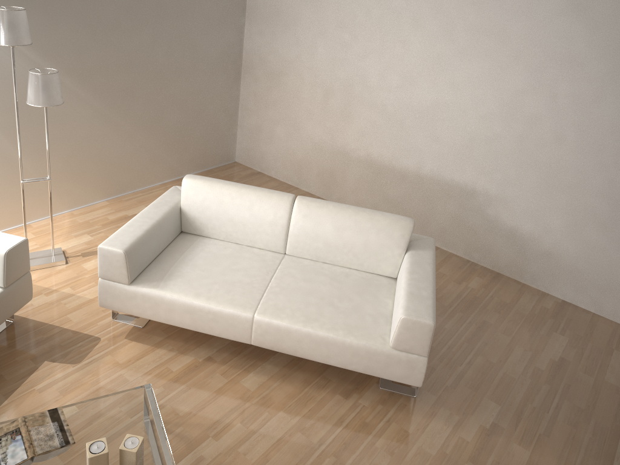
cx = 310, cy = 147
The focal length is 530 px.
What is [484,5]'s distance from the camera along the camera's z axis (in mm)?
3786

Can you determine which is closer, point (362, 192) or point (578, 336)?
point (578, 336)

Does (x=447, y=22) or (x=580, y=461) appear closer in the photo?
(x=580, y=461)

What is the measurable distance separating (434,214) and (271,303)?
2.01 meters

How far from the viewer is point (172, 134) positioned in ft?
16.0

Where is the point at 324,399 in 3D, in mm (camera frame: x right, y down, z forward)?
(73, 1293, 2717)

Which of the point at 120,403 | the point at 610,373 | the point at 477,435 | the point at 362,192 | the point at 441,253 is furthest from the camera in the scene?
the point at 362,192

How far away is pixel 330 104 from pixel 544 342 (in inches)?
99.0

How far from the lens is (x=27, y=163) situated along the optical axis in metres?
3.87

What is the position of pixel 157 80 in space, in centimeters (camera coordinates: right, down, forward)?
(-132, -58, 457)

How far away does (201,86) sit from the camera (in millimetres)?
4996

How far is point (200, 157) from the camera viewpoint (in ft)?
17.3

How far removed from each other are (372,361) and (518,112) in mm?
2114

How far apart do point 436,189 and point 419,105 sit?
697 mm

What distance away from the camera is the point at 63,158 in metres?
4.08

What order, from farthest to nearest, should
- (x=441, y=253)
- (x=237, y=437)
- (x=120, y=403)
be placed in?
(x=441, y=253), (x=237, y=437), (x=120, y=403)

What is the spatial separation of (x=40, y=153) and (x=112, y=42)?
3.27 feet

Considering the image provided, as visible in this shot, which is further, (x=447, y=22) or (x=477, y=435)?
(x=447, y=22)

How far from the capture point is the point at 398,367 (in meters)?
2.60

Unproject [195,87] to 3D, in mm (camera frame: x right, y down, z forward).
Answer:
(-1069, -561, 4941)

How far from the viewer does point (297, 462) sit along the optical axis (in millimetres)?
2361

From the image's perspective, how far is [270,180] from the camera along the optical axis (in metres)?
5.31

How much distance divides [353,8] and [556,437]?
10.8 ft
